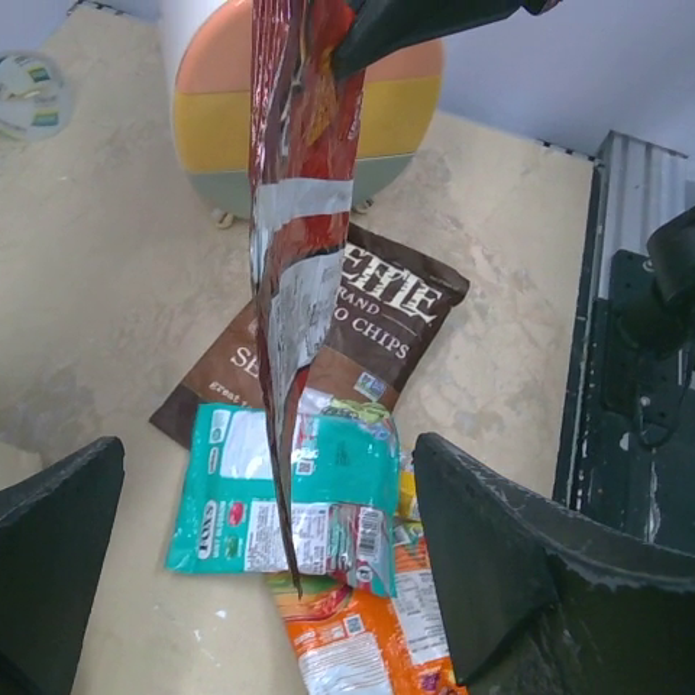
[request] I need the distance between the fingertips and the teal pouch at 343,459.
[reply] 29.1 cm
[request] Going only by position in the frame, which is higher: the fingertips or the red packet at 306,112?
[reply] the red packet at 306,112
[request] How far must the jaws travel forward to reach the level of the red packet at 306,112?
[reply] 10.6 cm
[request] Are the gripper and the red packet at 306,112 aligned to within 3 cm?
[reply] nope
